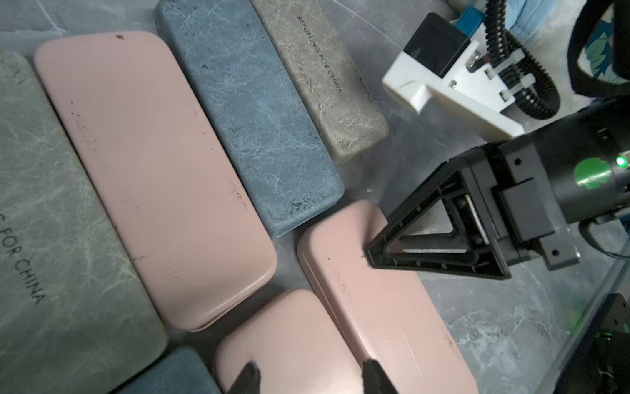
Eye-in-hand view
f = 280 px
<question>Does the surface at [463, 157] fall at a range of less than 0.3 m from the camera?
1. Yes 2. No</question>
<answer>1. Yes</answer>
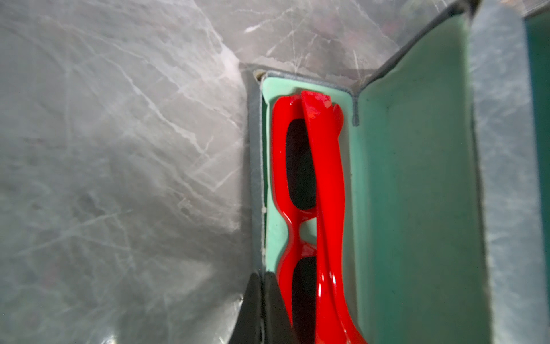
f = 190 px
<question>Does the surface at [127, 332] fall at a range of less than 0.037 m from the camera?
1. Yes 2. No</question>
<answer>2. No</answer>
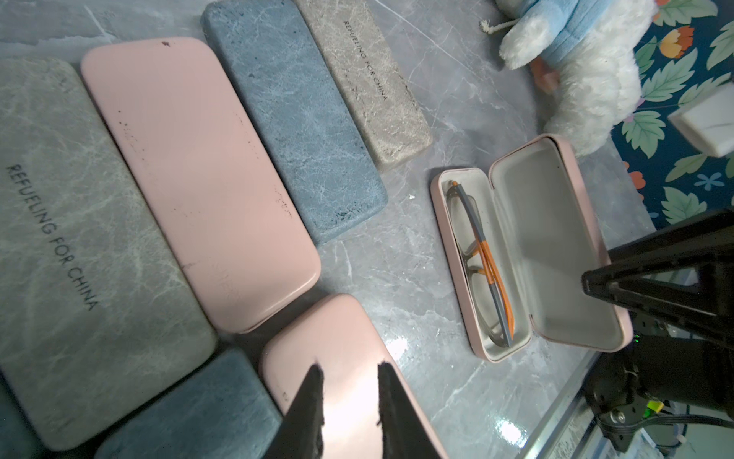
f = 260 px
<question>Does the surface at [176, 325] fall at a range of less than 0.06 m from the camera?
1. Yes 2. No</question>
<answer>2. No</answer>
